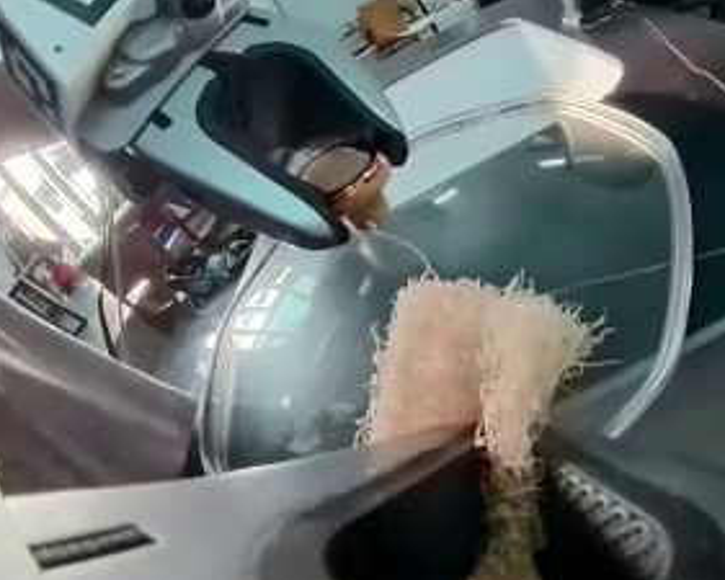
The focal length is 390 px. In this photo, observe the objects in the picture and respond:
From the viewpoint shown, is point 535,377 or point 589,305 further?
point 589,305

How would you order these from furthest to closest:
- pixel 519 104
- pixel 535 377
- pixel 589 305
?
1. pixel 519 104
2. pixel 589 305
3. pixel 535 377

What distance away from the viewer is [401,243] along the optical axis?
0.248 meters

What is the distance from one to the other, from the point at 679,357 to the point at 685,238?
52mm

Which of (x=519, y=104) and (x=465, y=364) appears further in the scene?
(x=519, y=104)

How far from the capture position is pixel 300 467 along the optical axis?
0.086 metres

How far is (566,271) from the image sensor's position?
0.152 m

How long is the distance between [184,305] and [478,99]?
264.8cm

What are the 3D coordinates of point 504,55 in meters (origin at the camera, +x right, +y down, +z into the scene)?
(0.197, -0.366, 0.511)

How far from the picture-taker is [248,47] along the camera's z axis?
0.176 meters

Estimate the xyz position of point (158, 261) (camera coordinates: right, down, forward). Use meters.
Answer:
(-1.404, -0.163, 2.775)

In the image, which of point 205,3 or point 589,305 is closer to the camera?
point 589,305

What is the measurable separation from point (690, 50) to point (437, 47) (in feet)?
1.694

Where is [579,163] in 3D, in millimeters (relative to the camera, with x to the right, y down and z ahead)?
(117, -71, 186)

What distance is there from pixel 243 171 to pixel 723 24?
36.0cm

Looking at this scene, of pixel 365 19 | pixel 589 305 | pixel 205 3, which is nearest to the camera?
pixel 589 305

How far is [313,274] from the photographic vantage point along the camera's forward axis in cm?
28.6

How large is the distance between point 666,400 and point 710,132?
149 millimetres

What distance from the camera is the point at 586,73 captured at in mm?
297

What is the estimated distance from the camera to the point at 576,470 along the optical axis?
74mm

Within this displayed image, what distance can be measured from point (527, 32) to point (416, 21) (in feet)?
11.950

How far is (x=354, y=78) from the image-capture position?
0.181m

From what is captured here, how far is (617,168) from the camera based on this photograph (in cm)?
16.3
